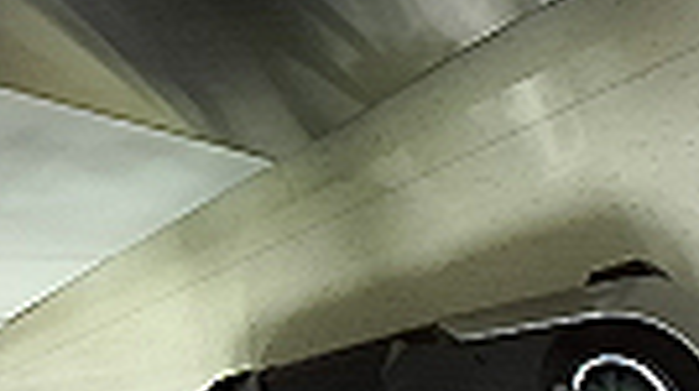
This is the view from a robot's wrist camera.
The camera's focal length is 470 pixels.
[INFO] point <477, 169> range from camera (cm): 67.3
[INFO] point <665, 127> minus point <519, 383> depth (cm): 21.7
[INFO] point <362, 331> camera distance (cm): 74.3
[INFO] farther of point <597, 237> and point <247, 200>: point <247, 200>
[INFO] viewer distance to point <550, 325> (cm): 34.5
